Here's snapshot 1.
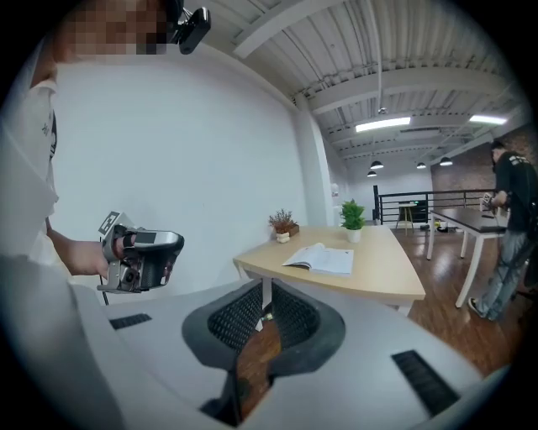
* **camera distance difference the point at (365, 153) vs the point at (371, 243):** 328.6 centimetres
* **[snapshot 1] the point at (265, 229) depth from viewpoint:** 115.8 centimetres
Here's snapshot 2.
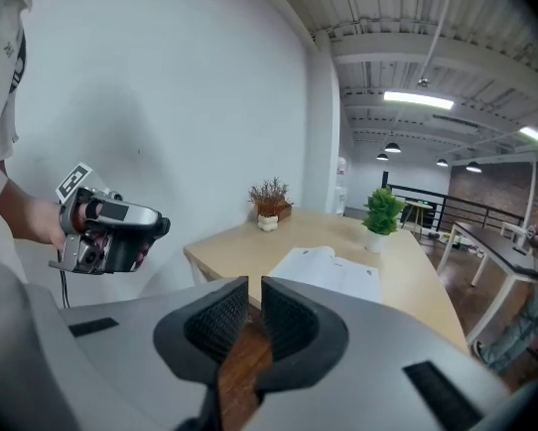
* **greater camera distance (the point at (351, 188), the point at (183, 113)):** the point at (351, 188)
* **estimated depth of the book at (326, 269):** 47.0 centimetres
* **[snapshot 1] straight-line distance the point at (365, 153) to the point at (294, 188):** 474.0 centimetres
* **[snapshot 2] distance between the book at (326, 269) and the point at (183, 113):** 77.0 centimetres
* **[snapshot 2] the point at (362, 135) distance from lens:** 444.8 centimetres
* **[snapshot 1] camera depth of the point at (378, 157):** 401.7 centimetres
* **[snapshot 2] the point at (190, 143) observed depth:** 51.9 centimetres
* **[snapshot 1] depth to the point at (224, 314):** 6.4 centimetres
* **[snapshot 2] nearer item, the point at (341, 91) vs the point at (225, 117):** the point at (225, 117)
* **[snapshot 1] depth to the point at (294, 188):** 163.7 centimetres
